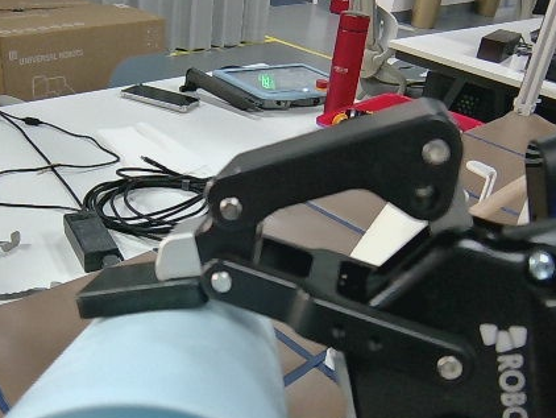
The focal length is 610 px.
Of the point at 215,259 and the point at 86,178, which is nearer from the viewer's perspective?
the point at 215,259

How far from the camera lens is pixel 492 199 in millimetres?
503

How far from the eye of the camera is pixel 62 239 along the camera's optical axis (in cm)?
81.1

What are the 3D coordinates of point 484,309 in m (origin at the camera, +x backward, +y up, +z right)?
(-0.140, -0.023, 0.047)

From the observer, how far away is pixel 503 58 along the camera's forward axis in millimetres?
1904

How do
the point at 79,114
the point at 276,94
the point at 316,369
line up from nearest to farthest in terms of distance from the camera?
the point at 316,369 < the point at 79,114 < the point at 276,94

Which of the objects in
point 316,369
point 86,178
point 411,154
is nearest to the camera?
point 411,154

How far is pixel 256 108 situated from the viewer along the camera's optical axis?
134.1 cm

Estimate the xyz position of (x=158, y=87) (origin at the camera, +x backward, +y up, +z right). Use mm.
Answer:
(-1394, 277, -273)

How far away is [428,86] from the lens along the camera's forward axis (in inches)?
78.16

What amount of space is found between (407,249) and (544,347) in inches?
1.49

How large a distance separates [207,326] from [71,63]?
111.87 inches

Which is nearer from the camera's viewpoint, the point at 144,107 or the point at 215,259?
the point at 215,259

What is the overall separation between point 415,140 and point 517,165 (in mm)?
968

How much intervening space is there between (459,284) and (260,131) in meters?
1.121

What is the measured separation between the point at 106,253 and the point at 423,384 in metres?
0.656

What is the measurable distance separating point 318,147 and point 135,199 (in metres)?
0.822

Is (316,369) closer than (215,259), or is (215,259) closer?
(215,259)

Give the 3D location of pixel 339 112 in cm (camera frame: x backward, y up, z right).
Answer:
(-127.4, 19.8, 12.5)

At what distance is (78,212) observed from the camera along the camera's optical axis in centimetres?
81.9

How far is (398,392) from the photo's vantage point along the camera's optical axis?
147mm

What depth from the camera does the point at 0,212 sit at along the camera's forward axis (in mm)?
846

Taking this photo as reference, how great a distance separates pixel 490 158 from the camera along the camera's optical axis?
40.80 inches
